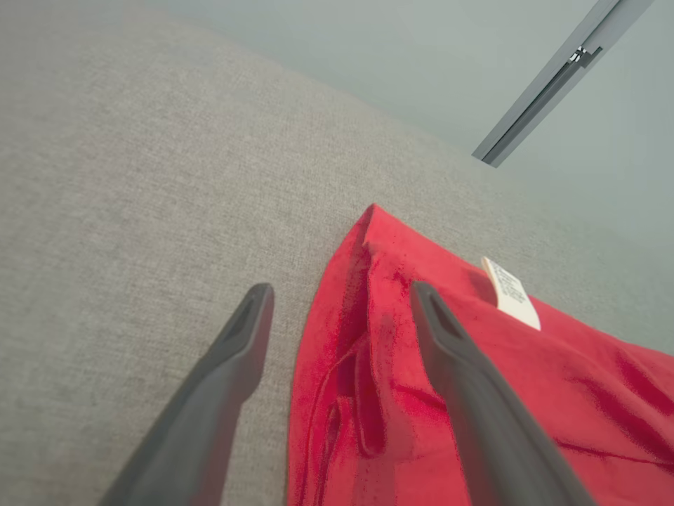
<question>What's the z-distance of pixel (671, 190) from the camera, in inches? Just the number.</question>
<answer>27</answer>
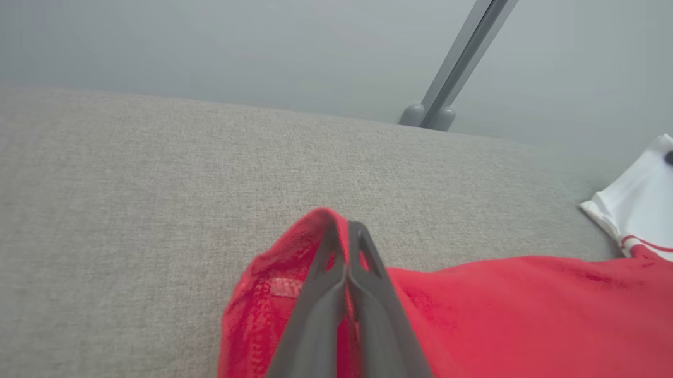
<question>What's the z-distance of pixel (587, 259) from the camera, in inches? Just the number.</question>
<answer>8</answer>
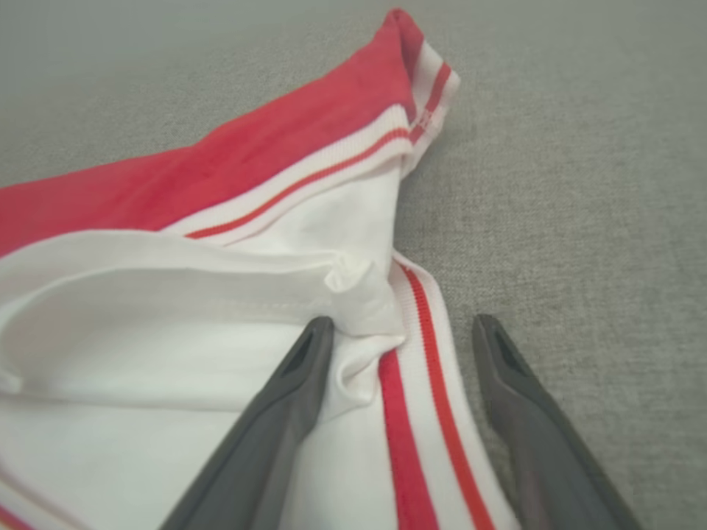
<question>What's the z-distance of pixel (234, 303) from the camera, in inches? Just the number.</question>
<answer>4</answer>
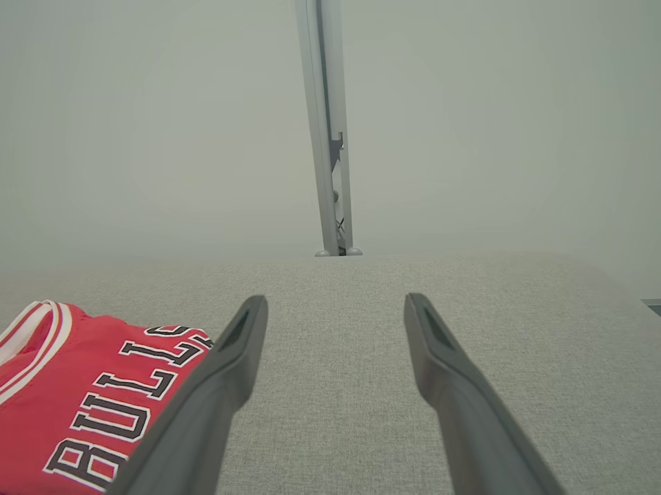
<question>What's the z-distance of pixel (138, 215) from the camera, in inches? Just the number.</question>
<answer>32</answer>
